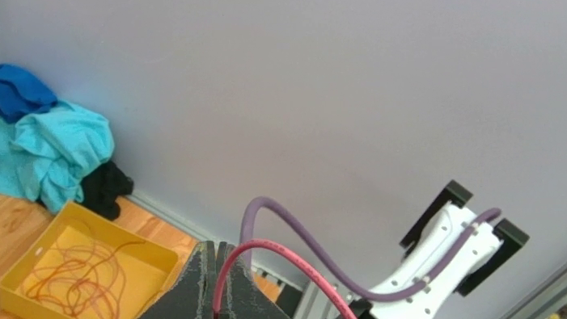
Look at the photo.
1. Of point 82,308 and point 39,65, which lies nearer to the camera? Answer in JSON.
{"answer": "point 82,308"}
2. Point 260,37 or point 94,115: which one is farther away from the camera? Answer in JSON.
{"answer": "point 94,115"}
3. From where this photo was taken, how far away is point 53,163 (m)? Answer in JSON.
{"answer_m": 0.828}
